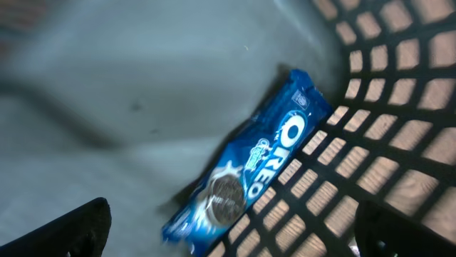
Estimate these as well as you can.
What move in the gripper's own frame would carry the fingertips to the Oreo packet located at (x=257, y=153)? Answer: 2.6 centimeters to the right / 4.0 centimeters down / 10.9 centimeters forward
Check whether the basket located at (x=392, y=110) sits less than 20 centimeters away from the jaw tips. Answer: yep
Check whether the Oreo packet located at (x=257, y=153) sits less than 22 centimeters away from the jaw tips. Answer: yep
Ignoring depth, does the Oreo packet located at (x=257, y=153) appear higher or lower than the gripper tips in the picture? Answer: higher
